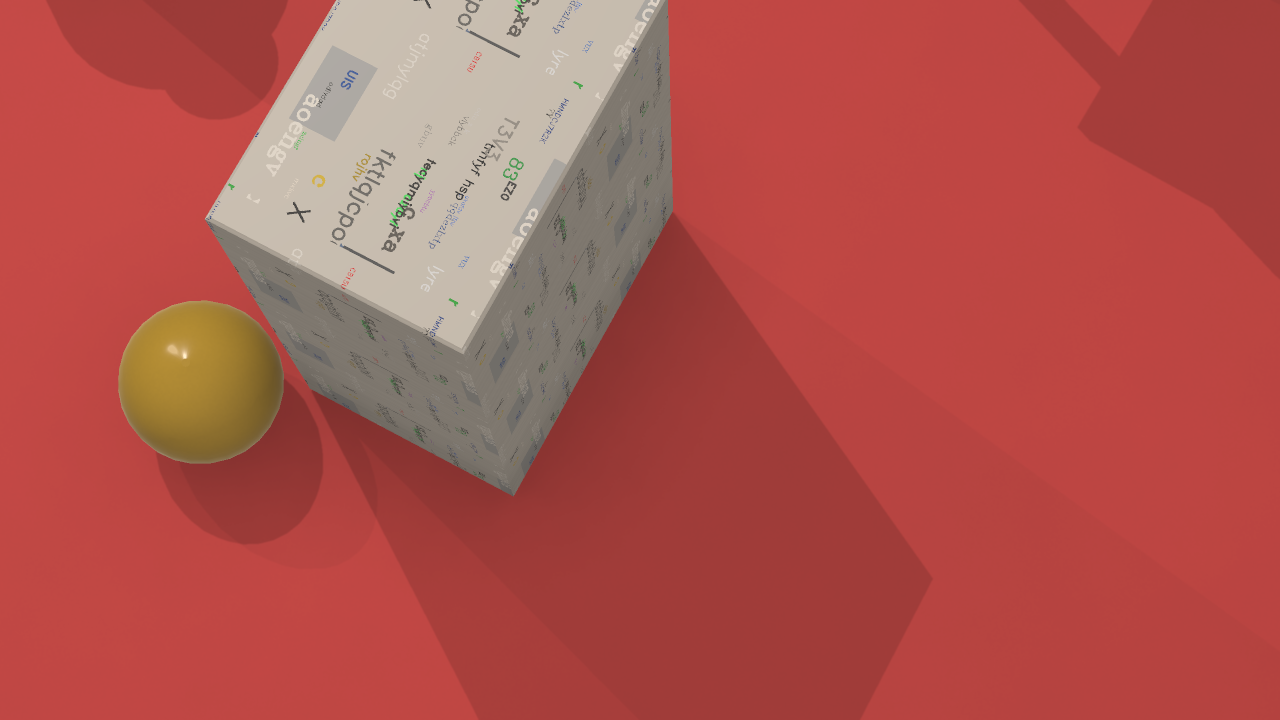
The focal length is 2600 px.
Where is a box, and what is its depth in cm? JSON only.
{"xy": [457, 210], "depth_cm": 54.8}
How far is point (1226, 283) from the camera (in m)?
0.704
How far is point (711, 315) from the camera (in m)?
0.704
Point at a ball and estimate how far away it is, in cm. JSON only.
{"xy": [200, 382], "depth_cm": 65.9}
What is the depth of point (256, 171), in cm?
55.1
